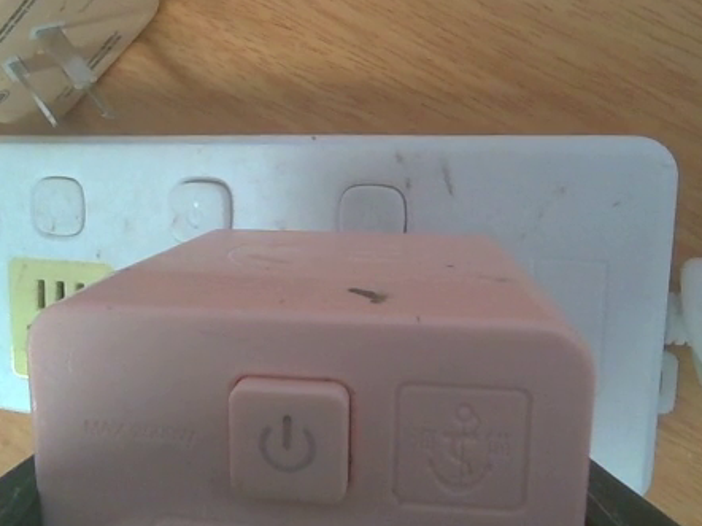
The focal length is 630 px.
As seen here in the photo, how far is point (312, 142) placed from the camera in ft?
0.462

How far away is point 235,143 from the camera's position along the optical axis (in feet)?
0.474

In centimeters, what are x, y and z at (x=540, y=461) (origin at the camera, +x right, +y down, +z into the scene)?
(1.9, 2.0, 6.3)

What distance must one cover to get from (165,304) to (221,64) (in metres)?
0.125

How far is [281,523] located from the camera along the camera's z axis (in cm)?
6.7

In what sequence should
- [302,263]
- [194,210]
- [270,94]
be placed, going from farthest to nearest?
[270,94], [194,210], [302,263]

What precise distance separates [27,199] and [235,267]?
0.340 ft

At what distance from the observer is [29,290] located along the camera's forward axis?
16.3cm

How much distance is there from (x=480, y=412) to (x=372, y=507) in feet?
0.050

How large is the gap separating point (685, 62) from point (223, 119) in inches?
4.60

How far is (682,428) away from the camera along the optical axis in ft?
0.519

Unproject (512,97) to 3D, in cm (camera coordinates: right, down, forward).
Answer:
(4.0, -4.1, 15.7)

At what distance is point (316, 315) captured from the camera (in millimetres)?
63

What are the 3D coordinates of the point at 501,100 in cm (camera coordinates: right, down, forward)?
(3.7, -4.0, 15.7)

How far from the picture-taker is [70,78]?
0.539 feet

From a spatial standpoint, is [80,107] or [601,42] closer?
[601,42]

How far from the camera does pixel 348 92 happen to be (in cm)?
16.6

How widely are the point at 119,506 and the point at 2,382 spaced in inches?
4.91

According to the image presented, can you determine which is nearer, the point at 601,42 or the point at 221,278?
the point at 221,278

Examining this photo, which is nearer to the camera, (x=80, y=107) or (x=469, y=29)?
(x=469, y=29)

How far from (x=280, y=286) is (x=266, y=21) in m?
0.118

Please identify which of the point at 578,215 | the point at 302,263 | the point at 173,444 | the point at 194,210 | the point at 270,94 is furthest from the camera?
the point at 270,94

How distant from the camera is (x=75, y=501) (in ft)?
0.227
